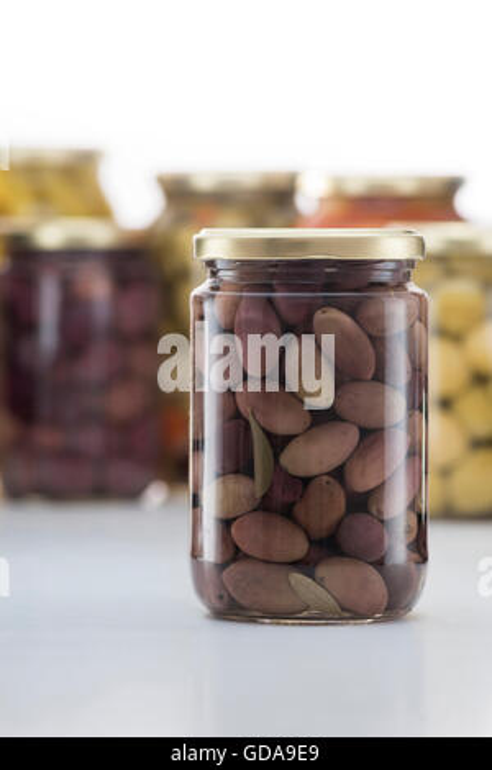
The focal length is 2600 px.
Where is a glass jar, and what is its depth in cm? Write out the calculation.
Location: (309, 426)
Endpoints: (309, 233), (309, 620)
Size in the image = 620 − 233 = 387 px
Physical size ≈ 13.1 cm
Depth = focal length × physical size / size in the image = 2600 × 13.1 / 387 = 88.0 cm
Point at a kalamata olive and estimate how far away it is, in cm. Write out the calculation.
Location: (263, 587)
Endpoints: (225, 569), (305, 606)
Size in the image = √((305 − 225)² + (606 − 569)²) = 88 px
Physical size ≈ 3.0 cm
Depth = focal length × physical size / size in the image = 2600 × 3.0 / 88 = 88.6 cm
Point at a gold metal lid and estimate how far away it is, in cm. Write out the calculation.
Location: (309, 244)
Endpoints: (194, 243), (423, 244)
Size in the image = √((423 − 194)² + (244 − 243)²) = 229 px
Physical size ≈ 7.8 cm
Depth = focal length × physical size / size in the image = 2600 × 7.8 / 229 = 88.6 cm
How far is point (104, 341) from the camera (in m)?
1.307
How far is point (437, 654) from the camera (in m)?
0.863
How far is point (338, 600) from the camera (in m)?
0.884
